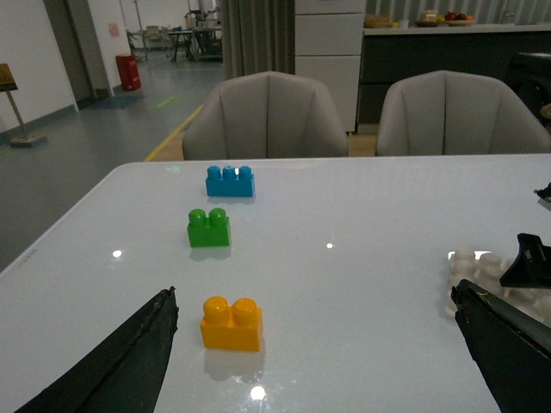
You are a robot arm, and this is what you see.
the yellow block located at (230, 323) distance to camera (meters):
0.368
d_depth(pixel (130, 244), pixel (87, 379)) (meters):
0.510
nearer of pixel (199, 289) and pixel (247, 243):
pixel (199, 289)
depth to pixel (371, 247) (meters):
0.550
